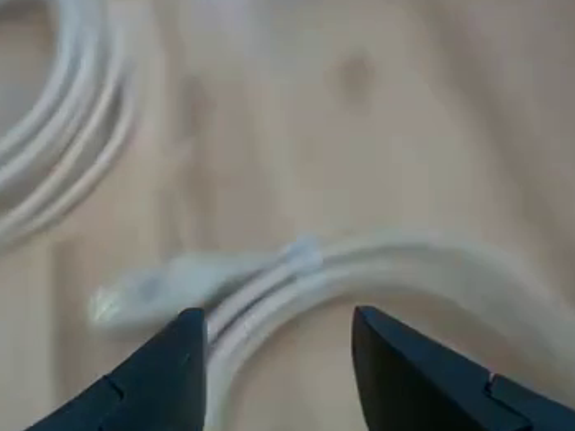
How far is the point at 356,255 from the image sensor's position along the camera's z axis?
0.594 ft

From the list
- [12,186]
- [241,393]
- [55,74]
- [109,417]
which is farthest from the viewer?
[55,74]

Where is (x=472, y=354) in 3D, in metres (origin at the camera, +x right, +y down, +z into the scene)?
(0.055, 0.042, 0.162)

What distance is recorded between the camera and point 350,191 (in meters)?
0.195

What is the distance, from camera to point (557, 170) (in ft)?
0.634

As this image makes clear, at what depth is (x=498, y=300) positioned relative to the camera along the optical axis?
6.63 inches

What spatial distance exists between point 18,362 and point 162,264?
5.9 centimetres

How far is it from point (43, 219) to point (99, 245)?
0.028 m

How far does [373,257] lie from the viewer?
18.0 centimetres

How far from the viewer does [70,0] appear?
0.255 metres

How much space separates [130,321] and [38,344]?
0.113 feet

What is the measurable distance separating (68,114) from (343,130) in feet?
0.377

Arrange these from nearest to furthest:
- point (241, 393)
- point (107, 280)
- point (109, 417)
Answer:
point (109, 417)
point (241, 393)
point (107, 280)

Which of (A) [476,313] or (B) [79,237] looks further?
(B) [79,237]

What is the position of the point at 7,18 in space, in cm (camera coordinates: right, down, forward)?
(-13.6, -9.5, 25.3)

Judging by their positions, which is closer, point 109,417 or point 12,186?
point 109,417

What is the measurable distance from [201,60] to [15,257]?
111 mm

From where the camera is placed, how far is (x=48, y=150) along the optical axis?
8.40 inches

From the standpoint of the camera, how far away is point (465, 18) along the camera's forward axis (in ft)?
0.752

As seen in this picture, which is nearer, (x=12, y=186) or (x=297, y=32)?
(x=12, y=186)

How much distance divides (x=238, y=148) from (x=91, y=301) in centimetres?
7.9

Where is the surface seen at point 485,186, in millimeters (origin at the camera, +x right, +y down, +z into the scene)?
(68, -10, 192)

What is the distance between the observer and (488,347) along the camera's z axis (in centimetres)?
16.2
